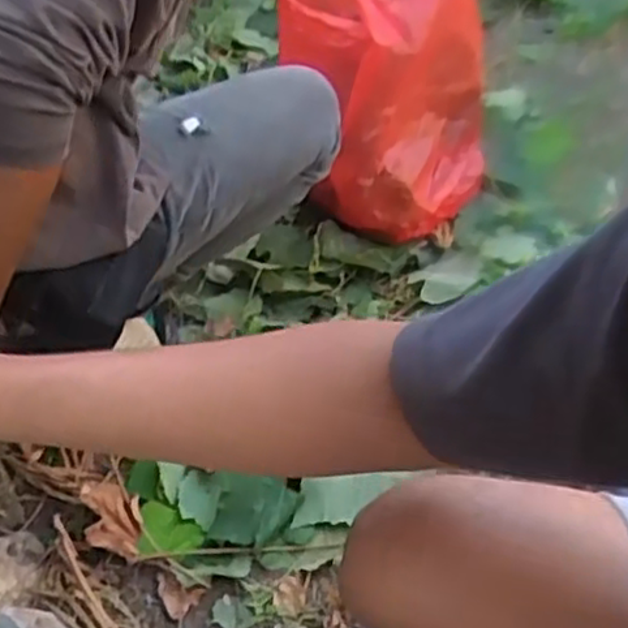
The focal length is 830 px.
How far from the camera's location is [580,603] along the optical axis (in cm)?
49.0

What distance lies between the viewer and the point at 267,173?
1049 mm

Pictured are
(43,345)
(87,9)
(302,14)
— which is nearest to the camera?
(87,9)

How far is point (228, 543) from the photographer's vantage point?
101.6 cm

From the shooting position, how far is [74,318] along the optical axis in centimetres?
89.0

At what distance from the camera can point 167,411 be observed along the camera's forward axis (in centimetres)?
46.5

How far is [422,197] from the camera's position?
132.8 centimetres

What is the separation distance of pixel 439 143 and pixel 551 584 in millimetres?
1029

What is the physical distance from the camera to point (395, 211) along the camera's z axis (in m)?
1.306

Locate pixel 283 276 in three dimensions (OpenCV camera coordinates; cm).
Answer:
(-4.7, -5.7, 127.3)

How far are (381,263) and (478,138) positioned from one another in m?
0.332

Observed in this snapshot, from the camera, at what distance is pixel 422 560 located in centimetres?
50.3

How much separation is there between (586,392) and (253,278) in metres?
0.997

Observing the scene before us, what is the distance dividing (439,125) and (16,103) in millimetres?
921

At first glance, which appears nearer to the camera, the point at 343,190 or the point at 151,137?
the point at 151,137

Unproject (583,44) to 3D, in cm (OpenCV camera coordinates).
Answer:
(59.4, -59.4, 182.0)

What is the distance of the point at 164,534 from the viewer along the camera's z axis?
102.4 centimetres

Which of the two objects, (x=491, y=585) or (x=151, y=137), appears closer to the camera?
(x=491, y=585)

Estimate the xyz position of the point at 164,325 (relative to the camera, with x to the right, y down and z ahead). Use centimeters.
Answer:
(-22.7, 1.7, 126.7)

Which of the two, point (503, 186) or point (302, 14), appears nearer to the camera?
point (302, 14)

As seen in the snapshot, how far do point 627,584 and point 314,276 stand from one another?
2.748 ft

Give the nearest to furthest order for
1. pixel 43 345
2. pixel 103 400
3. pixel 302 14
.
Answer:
pixel 103 400 < pixel 43 345 < pixel 302 14

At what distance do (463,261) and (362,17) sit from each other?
399 mm
